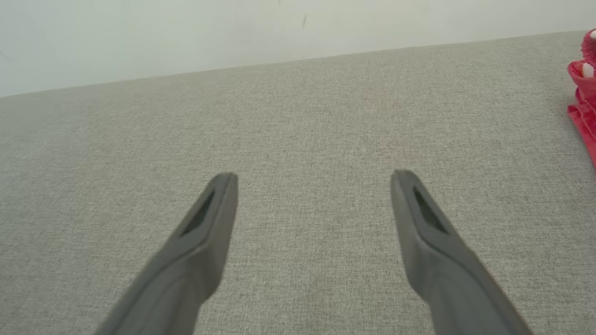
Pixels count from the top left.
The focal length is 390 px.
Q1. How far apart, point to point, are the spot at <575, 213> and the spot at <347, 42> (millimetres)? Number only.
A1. 470

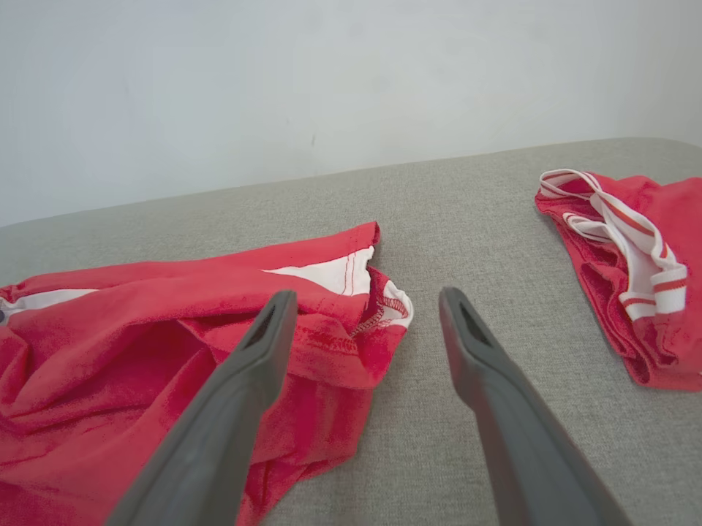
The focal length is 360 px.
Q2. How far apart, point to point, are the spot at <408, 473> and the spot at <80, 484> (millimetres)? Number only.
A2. 135

